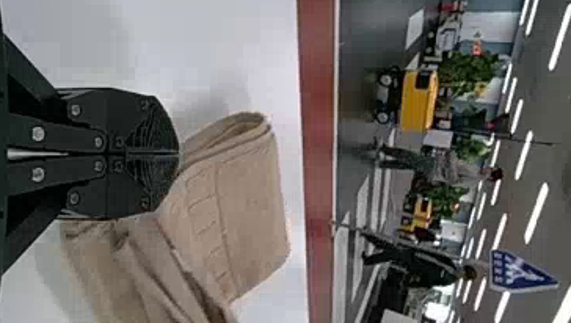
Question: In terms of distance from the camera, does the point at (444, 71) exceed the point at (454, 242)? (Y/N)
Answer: N

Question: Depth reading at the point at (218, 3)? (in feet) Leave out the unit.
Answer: 1.0

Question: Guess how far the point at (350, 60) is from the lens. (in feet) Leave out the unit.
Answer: 11.1

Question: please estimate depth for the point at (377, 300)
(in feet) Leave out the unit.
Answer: 29.0

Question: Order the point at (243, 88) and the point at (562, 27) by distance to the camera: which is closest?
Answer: point at (243, 88)

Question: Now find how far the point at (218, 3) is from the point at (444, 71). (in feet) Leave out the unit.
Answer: 30.5

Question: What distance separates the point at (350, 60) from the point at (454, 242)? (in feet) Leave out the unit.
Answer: 39.4

